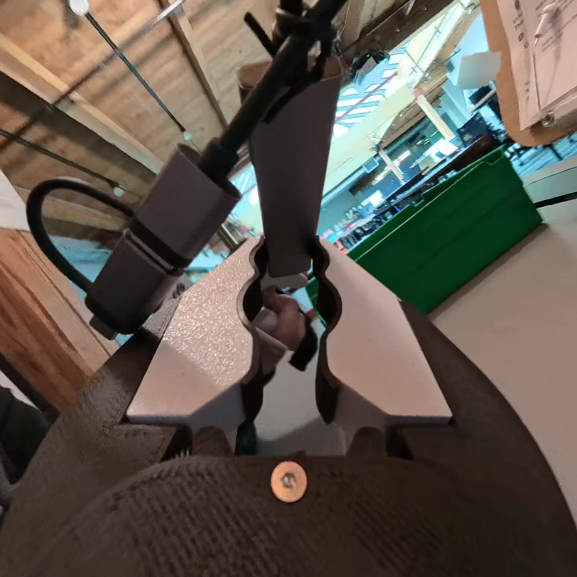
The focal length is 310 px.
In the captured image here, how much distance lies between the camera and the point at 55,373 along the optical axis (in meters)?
0.827

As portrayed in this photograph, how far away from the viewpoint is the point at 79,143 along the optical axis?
131.81 inches

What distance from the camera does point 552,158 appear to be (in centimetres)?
369.7

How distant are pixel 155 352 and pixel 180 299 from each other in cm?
2.1

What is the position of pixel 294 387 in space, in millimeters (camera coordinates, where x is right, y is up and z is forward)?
(9, -141, 465)

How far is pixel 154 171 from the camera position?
426.0cm

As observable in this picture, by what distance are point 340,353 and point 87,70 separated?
147.36 inches

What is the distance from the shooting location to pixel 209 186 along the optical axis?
2.82 inches

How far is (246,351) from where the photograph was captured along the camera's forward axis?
0.257 ft

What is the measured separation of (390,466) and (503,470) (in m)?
0.021

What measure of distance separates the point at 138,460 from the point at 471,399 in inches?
2.65

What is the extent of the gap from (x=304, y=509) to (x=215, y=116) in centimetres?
530.8

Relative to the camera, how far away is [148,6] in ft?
8.180

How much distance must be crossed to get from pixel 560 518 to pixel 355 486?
33 mm

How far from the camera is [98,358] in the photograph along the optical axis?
0.887 metres

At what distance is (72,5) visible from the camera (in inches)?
78.73

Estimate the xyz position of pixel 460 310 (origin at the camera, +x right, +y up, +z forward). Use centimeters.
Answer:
(17.5, -2.1, 31.8)

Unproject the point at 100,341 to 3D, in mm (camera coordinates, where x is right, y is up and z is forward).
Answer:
(-556, -150, 932)
